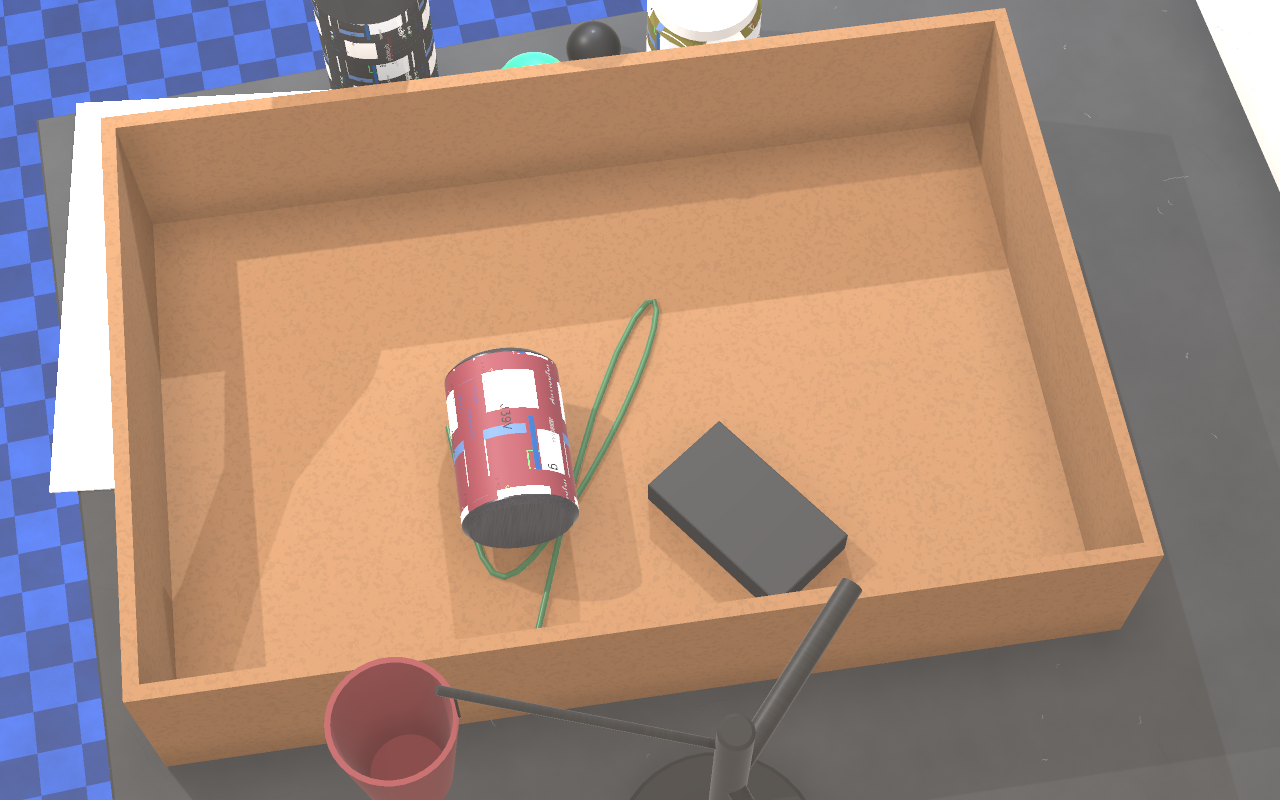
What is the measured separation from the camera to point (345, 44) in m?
1.349

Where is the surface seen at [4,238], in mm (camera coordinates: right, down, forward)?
(-752, -191, 2429)

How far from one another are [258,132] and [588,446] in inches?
11.82

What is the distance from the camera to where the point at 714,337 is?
138.9 centimetres

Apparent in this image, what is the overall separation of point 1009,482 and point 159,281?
591mm

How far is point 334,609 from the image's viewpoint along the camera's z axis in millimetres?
1298

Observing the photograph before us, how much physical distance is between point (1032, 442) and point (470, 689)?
411 millimetres

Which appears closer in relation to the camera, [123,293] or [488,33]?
[123,293]

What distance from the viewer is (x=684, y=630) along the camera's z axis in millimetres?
1181

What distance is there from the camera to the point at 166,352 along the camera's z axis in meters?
1.382

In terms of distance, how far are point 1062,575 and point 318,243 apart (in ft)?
1.843

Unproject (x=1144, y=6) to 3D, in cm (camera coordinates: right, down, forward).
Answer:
(37.5, -29.2, 152.4)

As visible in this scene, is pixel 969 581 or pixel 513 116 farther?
pixel 513 116

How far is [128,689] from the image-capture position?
115.1 cm

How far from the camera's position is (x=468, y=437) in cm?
128.2

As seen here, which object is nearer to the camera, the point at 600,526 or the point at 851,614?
the point at 851,614

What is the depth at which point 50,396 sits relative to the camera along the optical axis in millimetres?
2333
